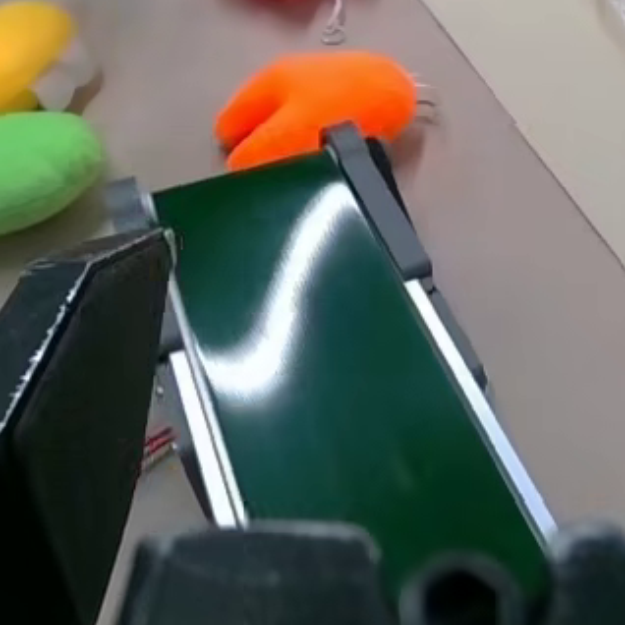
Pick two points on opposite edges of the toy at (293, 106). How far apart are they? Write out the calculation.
Actual size ≈ 10.8 cm
Edges: (216, 121), (413, 83)
Size in pixels = √((413 - 216)² + (121 - 83)²) = 201 px
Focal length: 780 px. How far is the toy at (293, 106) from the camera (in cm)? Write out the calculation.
Distance from the camera = focal length · actual size / size in pixels = 780 · 10.8 / 201 = 41.9 cm
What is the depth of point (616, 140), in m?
0.441
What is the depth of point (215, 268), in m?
0.308
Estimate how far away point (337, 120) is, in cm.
39.6
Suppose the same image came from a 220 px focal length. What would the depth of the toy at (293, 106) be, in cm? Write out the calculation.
Distance from the camera = focal length · actual size / size in pixels = 220 · 10.8 / 201 = 11.8 cm
